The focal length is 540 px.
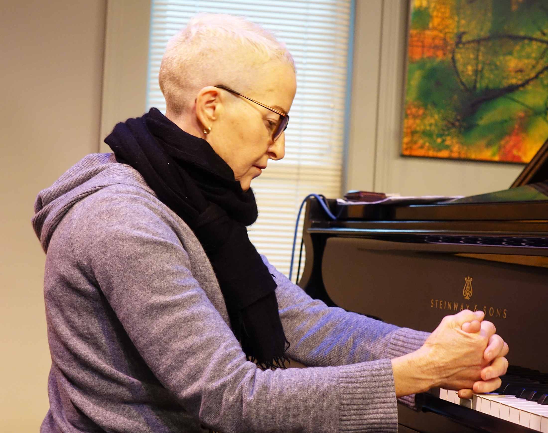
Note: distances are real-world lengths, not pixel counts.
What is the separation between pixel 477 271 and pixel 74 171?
35.2 inches

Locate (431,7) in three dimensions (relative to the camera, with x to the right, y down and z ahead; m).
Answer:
(0.85, -1.12, 2.90)

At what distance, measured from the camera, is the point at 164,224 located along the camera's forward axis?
0.90 meters

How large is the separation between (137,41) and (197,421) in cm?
234

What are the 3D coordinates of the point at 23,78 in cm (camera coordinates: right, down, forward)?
(-129, -71, 280)

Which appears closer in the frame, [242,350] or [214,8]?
[242,350]

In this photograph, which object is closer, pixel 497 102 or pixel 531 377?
pixel 531 377

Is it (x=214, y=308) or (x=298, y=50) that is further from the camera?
(x=298, y=50)

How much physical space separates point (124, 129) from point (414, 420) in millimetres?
872

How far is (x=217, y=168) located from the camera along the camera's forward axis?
3.44 ft

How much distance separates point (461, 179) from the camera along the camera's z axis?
297 cm

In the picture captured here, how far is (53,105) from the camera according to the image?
282cm

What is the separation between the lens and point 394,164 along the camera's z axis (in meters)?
2.96

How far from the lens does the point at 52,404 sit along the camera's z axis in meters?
1.03

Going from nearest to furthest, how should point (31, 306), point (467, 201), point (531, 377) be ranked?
point (531, 377), point (467, 201), point (31, 306)

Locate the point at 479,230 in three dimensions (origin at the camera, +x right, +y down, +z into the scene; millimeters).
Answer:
(486, 32, 1278)

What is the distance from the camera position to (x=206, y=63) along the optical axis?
106 cm

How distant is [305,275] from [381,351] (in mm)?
649

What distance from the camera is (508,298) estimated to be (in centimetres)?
115

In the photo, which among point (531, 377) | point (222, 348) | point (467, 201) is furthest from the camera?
point (467, 201)

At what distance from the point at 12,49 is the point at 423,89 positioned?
217cm

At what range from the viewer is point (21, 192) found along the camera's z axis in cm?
280

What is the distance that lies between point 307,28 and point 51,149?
5.04 ft
